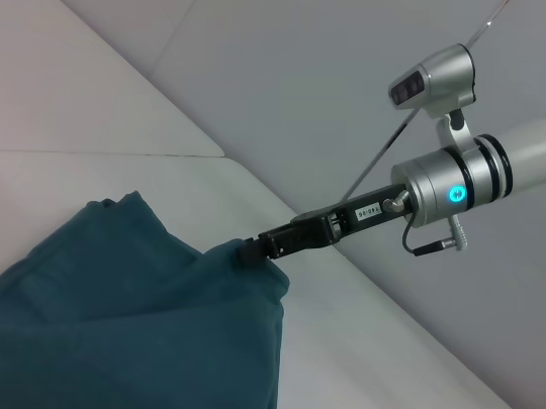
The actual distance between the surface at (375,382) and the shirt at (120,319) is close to 29.4 centimeters.
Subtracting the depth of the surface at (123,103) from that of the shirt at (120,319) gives -39.4 centimeters.
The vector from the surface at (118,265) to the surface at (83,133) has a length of 22.9 centimeters.
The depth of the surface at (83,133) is 66.9 centimeters.
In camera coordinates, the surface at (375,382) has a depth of 61.8 centimeters.
